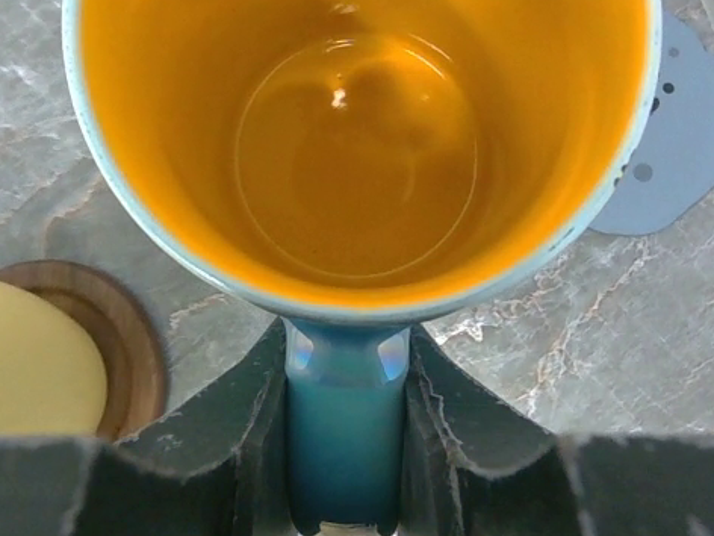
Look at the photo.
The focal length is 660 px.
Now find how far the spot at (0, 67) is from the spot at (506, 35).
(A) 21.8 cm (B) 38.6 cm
A
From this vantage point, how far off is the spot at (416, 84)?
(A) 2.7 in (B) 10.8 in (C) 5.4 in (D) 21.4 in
C
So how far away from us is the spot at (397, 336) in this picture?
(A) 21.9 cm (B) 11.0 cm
B
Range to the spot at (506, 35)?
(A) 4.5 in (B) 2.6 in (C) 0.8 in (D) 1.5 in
A
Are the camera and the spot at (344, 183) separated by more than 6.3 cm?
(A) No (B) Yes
B
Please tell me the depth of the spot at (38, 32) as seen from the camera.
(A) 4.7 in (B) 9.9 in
B
